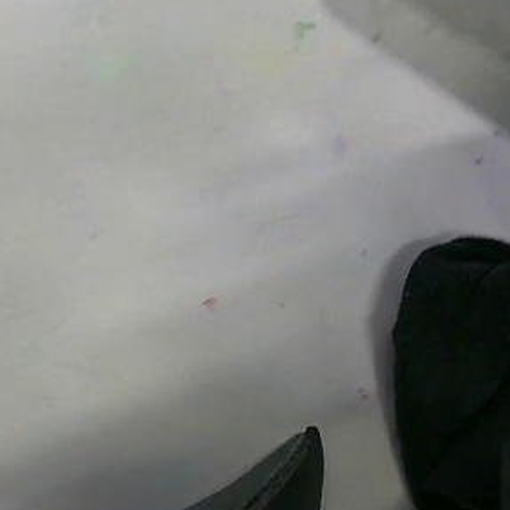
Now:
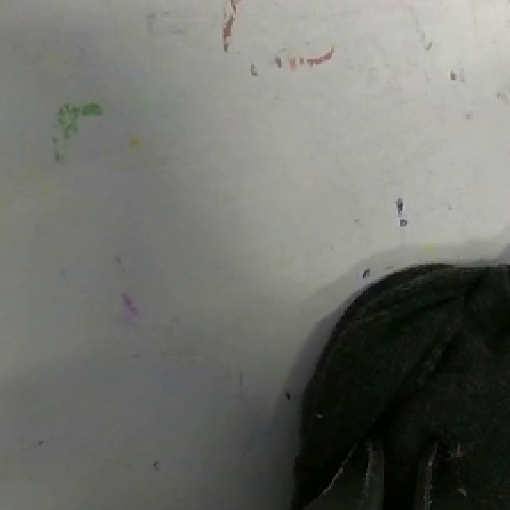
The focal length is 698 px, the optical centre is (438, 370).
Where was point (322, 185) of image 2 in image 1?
[441, 97]
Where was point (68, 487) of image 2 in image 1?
[312, 251]
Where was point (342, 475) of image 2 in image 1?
on the gripper
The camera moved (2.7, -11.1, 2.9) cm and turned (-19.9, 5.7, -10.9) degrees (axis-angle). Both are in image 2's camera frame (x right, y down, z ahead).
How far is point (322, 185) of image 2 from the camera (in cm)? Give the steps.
Match in image 1: (441, 97)
Lens distortion: small
With the camera's turn undone = (441, 97) rotated by (19.9, -5.7, 10.9) degrees = (454, -241)
Shift in y = -241 − 185 = -426 px
Pixels from centre = -241 − 370 = -611 px
Depth = (focal length × move down − pixels from centre × move ahead) / shift = (698 × (-11.1) − (-611) × 2.9) / (-426) = (-7747.8 − (-1771.9)) / (-426) = -5975.9 / (-426) = 14.0 cm
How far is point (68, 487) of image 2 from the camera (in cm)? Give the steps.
Match in image 1: (312, 251)
Lens distortion: small
With the camera's turn undone = (312, 251) rotated by (19.9, -5.7, 10.9) degrees = (270, -66)
Shift in y = -66 − 487 = -553 px
Pixels from centre = -66 − 370 = -436 px
Depth = (focal length × move down − pixels from centre × move ahead) / shift = (698 × (-11.1) − (-436) × 2.9) / (-553) = (-7747.8 − (-1264.4)) / (-553) = -6483.4 / (-553) = 11.7 cm
